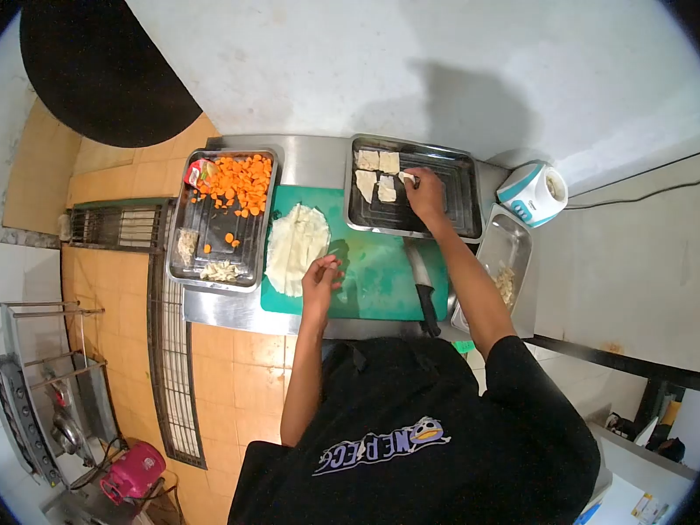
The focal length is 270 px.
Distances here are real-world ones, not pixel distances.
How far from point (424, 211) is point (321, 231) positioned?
236 mm

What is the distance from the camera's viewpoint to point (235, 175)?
23.76 inches

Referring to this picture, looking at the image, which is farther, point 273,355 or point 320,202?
point 273,355

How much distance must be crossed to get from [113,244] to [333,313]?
1.65 m

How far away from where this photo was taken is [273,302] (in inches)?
23.20

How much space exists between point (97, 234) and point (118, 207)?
30.7 cm

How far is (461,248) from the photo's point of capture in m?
0.48

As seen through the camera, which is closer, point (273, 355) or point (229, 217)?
point (229, 217)

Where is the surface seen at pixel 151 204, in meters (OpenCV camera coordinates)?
(-1.176, -0.351, 1.246)

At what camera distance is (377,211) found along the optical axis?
2.025 feet

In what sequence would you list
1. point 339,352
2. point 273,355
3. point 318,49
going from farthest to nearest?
point 273,355 > point 339,352 > point 318,49

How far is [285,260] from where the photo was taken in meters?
0.59

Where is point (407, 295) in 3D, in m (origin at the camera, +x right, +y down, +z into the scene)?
(0.132, 0.076, 0.610)

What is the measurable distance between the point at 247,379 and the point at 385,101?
4.671ft

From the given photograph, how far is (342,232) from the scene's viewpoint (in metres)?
0.62

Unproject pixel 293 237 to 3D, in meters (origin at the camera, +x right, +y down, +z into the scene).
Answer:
(-0.127, -0.057, 0.594)

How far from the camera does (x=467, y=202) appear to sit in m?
0.63

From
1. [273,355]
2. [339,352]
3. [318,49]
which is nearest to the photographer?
[318,49]

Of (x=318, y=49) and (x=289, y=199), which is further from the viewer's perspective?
(x=289, y=199)

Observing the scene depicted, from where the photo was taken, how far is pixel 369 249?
24.14 inches

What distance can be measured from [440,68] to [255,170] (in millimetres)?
480

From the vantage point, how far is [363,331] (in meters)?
1.21

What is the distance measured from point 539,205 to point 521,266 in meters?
0.18
